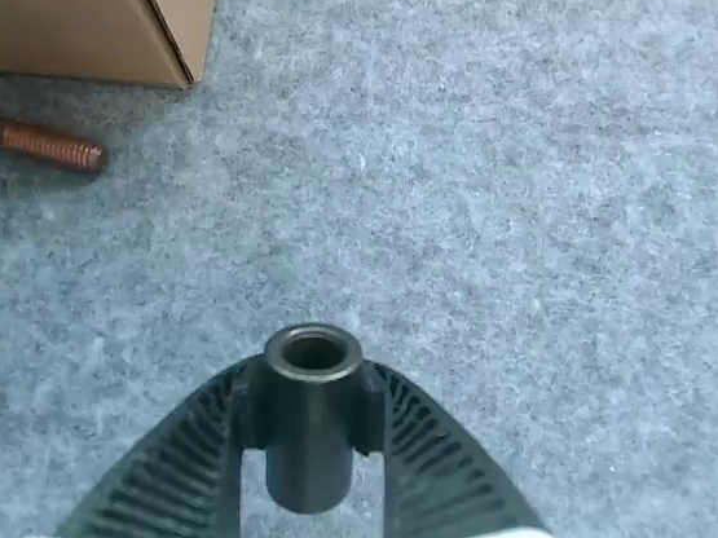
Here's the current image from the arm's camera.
the bolt at pixel [42, 144] depth (from camera)	0.17 m
the upright black sleeve at pixel [309, 405] depth value	0.11 m
viewer distance to the surface at [14, 260]	0.17 m
